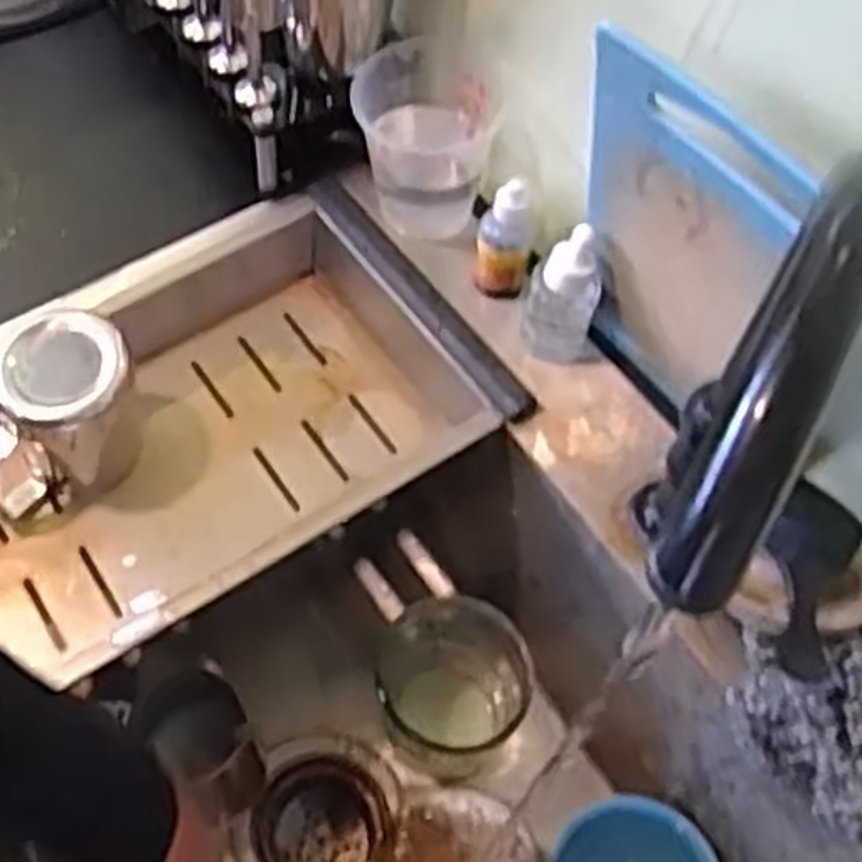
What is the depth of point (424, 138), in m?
0.644
